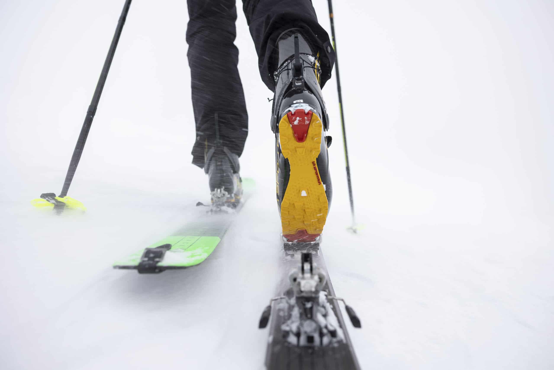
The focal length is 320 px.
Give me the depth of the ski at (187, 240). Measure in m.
0.847

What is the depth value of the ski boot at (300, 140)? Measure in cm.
67.0

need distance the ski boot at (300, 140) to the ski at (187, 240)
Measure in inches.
16.3

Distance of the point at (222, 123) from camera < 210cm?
Yes

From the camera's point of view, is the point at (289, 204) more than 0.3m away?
Yes

